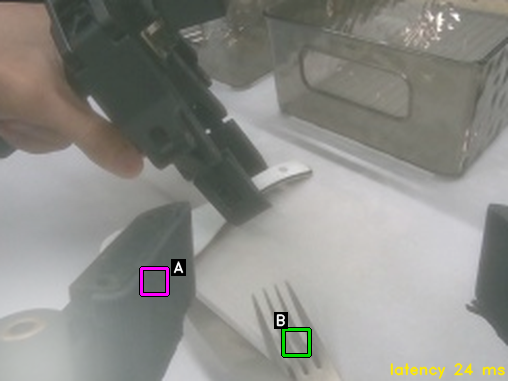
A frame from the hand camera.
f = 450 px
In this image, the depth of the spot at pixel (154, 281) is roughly 76 millimeters.
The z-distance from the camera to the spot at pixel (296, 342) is 201 millimeters.
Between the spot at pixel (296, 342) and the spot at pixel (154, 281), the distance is 140 millimeters.
